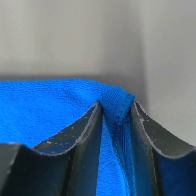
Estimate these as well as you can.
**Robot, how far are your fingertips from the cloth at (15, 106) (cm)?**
7.7

